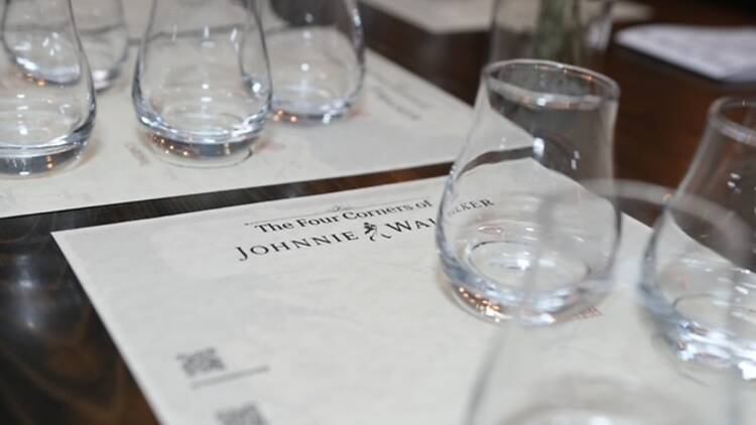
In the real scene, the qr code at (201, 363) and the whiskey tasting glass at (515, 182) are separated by 16.4 centimeters, point to point.
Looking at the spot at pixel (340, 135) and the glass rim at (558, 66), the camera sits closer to the glass rim at (558, 66).
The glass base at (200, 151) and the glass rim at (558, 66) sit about 18.7 centimeters from each other.
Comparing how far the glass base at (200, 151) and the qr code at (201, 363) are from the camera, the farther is the glass base.
